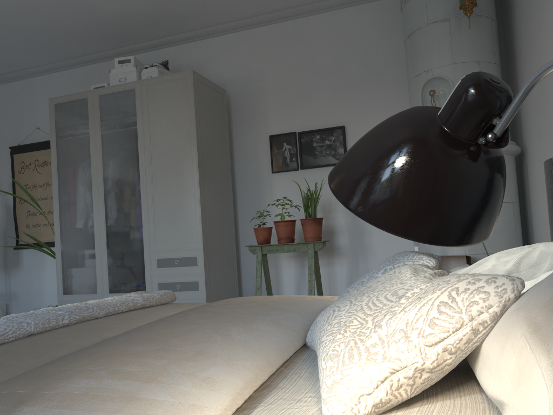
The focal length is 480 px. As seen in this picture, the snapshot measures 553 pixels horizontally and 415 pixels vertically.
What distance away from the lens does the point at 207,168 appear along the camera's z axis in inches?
152

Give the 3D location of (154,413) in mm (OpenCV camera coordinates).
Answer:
(-191, 310, 752)

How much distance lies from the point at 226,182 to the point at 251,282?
934 mm

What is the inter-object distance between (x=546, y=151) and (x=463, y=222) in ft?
8.56

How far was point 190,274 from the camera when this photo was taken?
3.71 m

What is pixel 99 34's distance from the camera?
447 centimetres

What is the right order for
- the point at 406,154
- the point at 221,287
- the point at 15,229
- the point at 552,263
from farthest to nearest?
1. the point at 15,229
2. the point at 221,287
3. the point at 552,263
4. the point at 406,154

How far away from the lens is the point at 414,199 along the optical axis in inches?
14.7

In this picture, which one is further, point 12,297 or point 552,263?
point 12,297

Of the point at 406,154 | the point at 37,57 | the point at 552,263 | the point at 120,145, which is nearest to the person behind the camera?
the point at 406,154

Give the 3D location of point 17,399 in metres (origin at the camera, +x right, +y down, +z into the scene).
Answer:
(-0.46, 0.33, 0.85)

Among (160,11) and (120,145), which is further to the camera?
(120,145)

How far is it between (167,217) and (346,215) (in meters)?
1.49

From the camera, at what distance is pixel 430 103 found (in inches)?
130

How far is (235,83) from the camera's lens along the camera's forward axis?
4.44 m

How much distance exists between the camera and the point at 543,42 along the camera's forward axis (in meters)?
2.47

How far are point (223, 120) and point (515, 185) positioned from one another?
94.5 inches

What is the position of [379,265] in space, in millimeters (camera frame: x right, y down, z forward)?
(314, 148, 1452)

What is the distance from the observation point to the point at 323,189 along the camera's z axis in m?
4.14

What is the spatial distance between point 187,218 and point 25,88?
295 cm

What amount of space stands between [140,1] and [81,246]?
146 inches

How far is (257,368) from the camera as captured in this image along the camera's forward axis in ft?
3.06

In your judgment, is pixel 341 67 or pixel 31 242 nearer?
pixel 341 67
